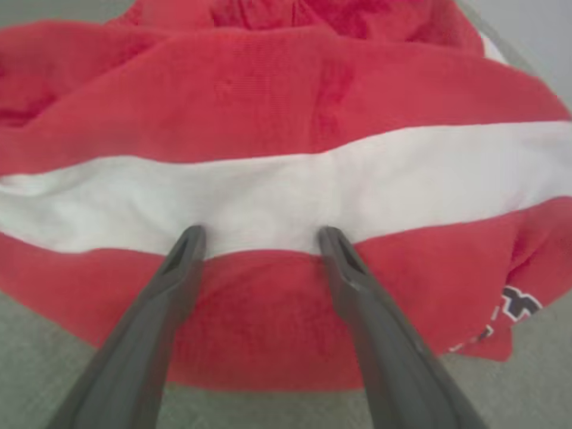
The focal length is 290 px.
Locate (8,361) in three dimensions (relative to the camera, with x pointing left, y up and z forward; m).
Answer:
(0.080, -0.042, 0.071)

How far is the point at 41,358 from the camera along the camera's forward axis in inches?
2.90

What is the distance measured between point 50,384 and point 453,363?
0.136 meters

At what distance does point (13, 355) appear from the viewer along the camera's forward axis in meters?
0.072

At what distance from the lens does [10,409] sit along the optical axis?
0.067m

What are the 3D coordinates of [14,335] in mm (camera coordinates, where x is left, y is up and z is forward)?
(80, -36, 73)

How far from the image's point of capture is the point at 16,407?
2.68 inches

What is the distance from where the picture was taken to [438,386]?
60 millimetres

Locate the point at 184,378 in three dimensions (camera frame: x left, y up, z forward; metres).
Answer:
(0.031, -0.050, 0.083)

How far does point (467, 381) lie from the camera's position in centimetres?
11.1

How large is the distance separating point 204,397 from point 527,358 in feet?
0.430

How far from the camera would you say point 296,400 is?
9.3 cm

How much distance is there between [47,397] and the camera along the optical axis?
0.233 ft

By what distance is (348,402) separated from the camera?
96mm
